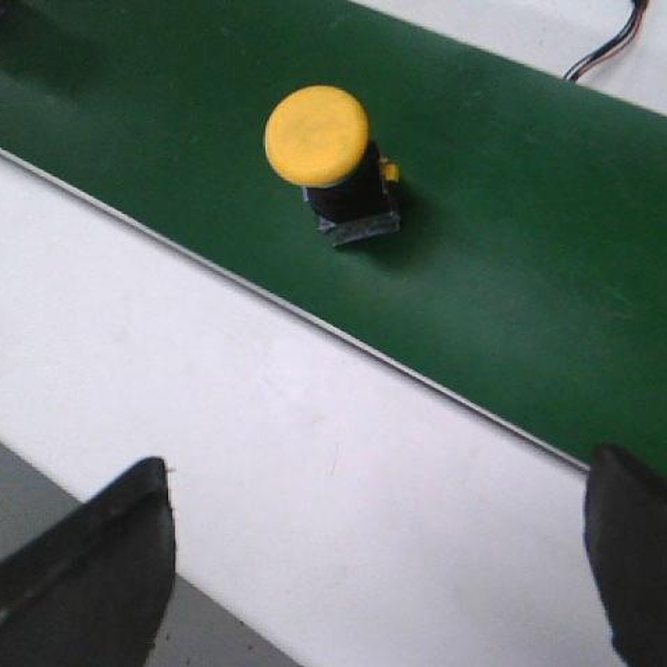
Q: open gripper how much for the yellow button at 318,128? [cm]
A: 3.5
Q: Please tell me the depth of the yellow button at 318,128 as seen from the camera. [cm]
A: 22.7
